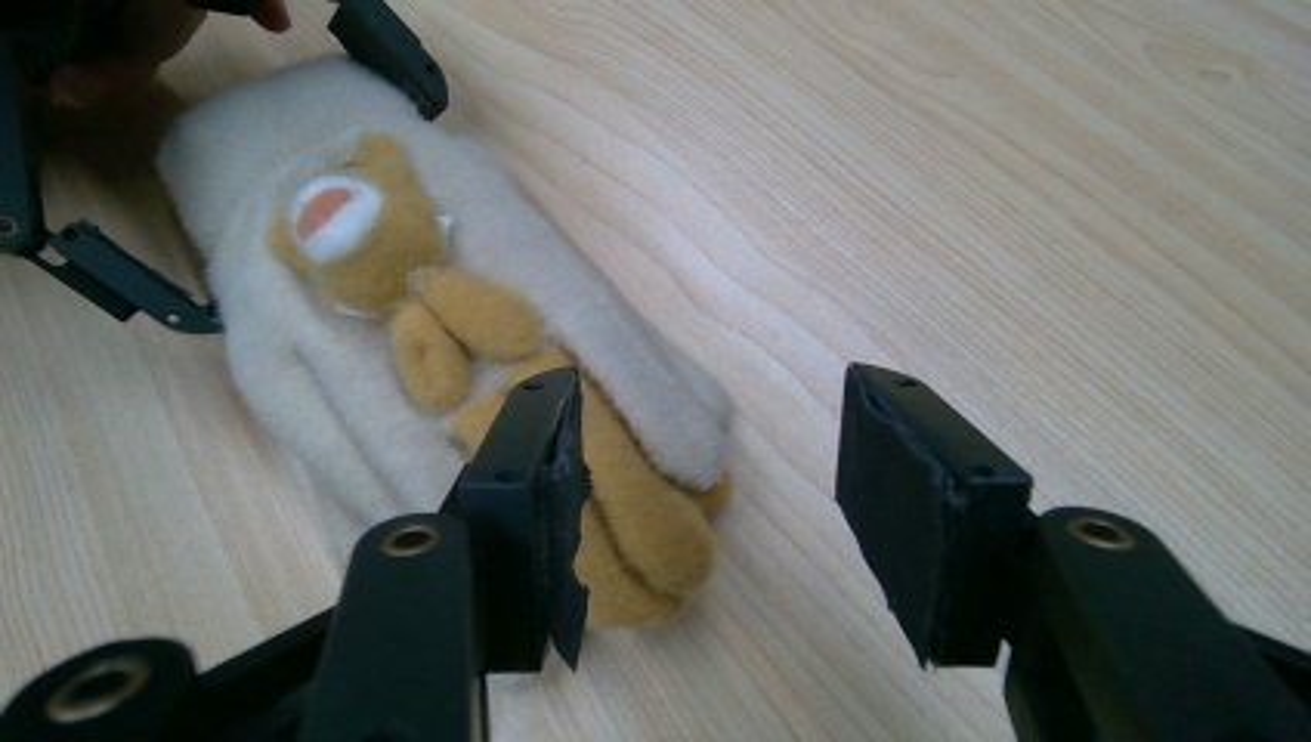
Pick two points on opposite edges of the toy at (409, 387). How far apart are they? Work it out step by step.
True span ≈ 8.9 cm
Endpoints: (316, 480), (562, 236)
Apparent span = √((562 − 316)² + (480 − 236)²) = 346 px
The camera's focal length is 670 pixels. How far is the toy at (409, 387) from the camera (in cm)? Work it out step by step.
Distance = focal length × true span / apparent span = 670 × 8.9 / 346 = 17.2 cm
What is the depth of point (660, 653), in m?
0.161
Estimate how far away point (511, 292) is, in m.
0.169
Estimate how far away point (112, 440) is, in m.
0.196
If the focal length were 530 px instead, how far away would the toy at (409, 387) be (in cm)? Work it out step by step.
Distance = focal length × true span / apparent span = 530 × 8.9 / 346 = 13.6 cm
